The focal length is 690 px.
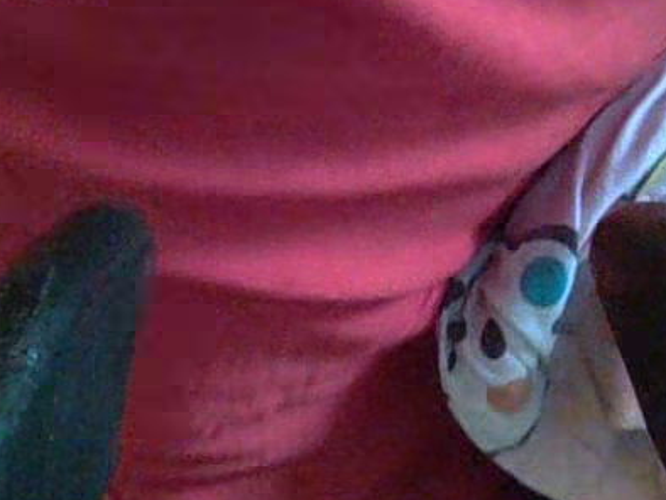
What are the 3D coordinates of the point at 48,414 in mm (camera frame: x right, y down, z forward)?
(-27, 15, 66)

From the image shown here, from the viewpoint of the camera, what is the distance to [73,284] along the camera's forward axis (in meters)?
0.075

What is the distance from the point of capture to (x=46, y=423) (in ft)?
0.215

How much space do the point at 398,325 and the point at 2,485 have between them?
28.0cm

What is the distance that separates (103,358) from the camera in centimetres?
8.0

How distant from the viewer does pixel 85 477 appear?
77 millimetres

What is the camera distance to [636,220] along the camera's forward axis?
0.307 ft

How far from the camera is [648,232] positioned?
0.090 meters

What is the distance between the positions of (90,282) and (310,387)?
10.37 inches

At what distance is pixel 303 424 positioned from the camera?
359 millimetres

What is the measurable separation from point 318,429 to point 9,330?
32.1 cm

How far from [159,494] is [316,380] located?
103 millimetres

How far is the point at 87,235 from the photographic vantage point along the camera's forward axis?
0.084 meters

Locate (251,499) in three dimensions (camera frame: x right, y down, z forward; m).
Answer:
(-0.047, 0.140, 0.399)
